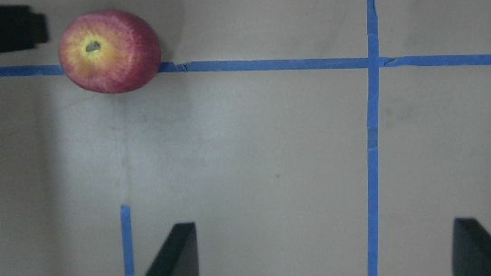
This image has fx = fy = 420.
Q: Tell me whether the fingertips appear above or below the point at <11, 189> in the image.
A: below
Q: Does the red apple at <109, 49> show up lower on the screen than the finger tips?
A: no
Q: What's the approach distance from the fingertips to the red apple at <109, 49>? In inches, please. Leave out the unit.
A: 7.2
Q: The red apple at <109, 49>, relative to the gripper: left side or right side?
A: left
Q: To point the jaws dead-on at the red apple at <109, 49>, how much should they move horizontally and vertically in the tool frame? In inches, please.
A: left 6.2, then up 2.4
